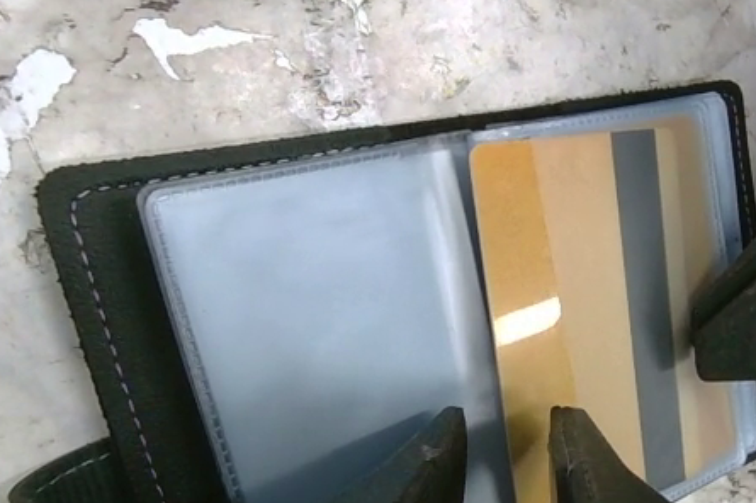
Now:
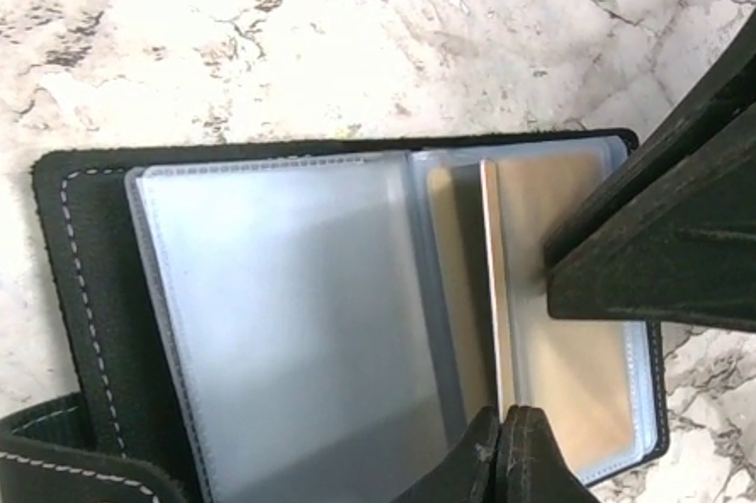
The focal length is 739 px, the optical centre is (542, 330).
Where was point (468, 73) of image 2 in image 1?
[585, 25]
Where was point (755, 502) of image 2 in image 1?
out of view
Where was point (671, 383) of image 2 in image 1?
out of view
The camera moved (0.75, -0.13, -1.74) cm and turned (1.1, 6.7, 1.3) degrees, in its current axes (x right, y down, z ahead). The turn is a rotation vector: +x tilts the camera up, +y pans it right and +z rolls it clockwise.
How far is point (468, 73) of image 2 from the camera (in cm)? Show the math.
In image 1: (585, 25)
Lens distortion: small
Corrected for the turn = (585, 25) rotated by (-1.1, -6.7, -1.3) degrees = (492, 41)
Shift in y = 41 - 73 = -32 px
Pixels from centre = 41 - 330 = -289 px
Depth = (focal length * move down - pixels from centre * move ahead) / shift = (739 * (-0.13) - (-289) * (-1.74)) / (-32) = (-96.07 - 502.86) / (-32) = -598.93 / (-32) = 18.7 cm
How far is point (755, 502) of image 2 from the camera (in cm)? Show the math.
In image 1: out of view, so can't triangulate
Estimated depth ~ 29.6 cm
